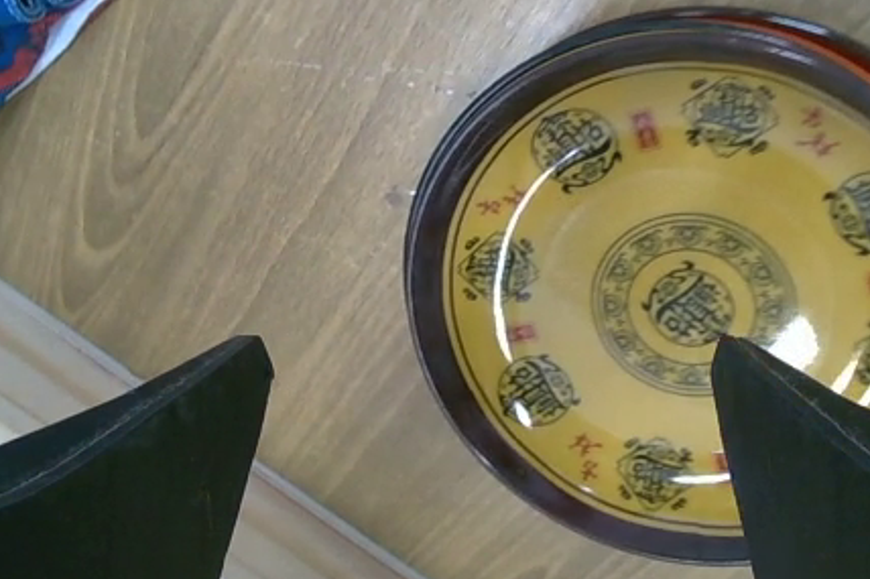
Does 5in of forward motion overshoot the plate at <686, 177>, in terms of where the gripper's fingertips end up?
(A) Yes
(B) No
A
Which sideways direction is toward the plate at <686, 177> for the gripper, left or right?
(A) right
(B) left
A
